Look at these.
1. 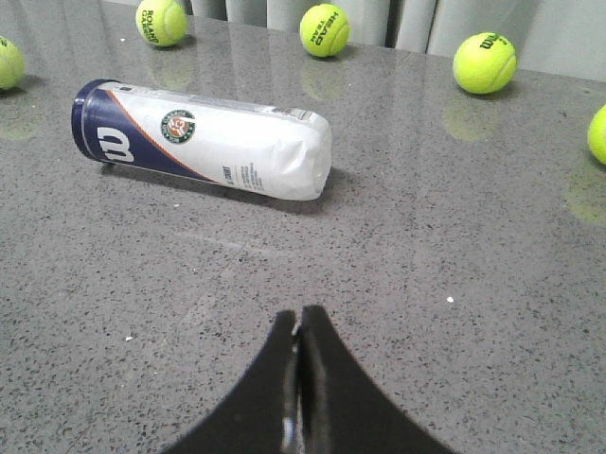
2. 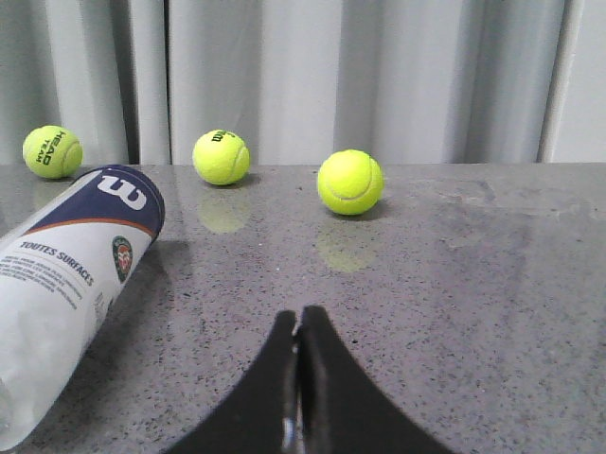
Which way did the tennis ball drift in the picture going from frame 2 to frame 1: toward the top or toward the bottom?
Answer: toward the top
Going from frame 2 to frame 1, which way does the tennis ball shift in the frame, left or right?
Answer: right
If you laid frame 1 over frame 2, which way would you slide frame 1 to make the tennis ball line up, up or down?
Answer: down
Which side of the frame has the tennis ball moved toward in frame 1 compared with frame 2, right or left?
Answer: right
